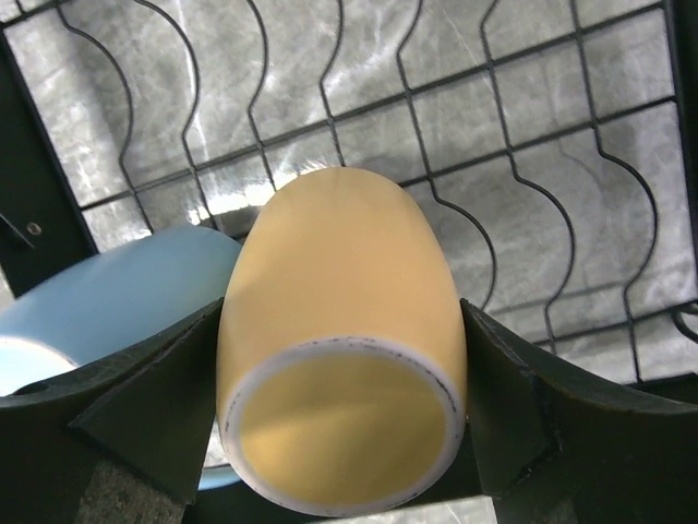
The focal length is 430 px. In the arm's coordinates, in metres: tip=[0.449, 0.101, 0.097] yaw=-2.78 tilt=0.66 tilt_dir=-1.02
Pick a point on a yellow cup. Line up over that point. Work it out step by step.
Yellow cup: pixel (340, 401)
Spot straight below the gripper: (342, 312)
Offset right in the image ≈ 0.010 m
Offset up in the image ≈ -0.002 m
Image right, in the arm's axes = (cos(yaw), sin(yaw)) = (cos(-2.78), sin(-2.78)) = (-0.935, -0.354)
Image up, in the arm's axes = (-sin(yaw), cos(yaw)) = (0.354, -0.935)
Move = offset right * image right + offset up * image up = 0.010 * (-0.935, -0.354) + (-0.002) * (0.354, -0.935) = (-0.010, -0.002) m
Goal = tip + move = (0.449, 0.101) + (-0.010, -0.002) = (0.439, 0.099) m
Length of the move = sqrt((-0.010)^2 + (-0.002)^2) = 0.010 m
Lined up before the move (within 0.02 m)? 0.010 < 0.02, so yes
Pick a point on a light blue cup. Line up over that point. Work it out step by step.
Light blue cup: pixel (124, 294)
Spot straight below the gripper: (342, 312)
Offset right in the image ≈ -0.069 m
Offset up in the image ≈ 0.010 m
Image right, in the arm's axes = (cos(yaw), sin(yaw)) = (cos(-2.78), sin(-2.78)) = (-0.935, -0.354)
Image up, in the arm's axes = (-sin(yaw), cos(yaw)) = (0.354, -0.935)
Move = offset right * image right + offset up * image up = -0.069 * (-0.935, -0.354) + 0.010 * (0.354, -0.935) = (0.068, 0.015) m
Goal = tip + move = (0.449, 0.101) + (0.068, 0.015) = (0.517, 0.116) m
Length of the move = sqrt(0.068^2 + 0.015^2) = 0.070 m
Lined up before the move (within 0.02 m)? 0.070 >= 0.02, so no
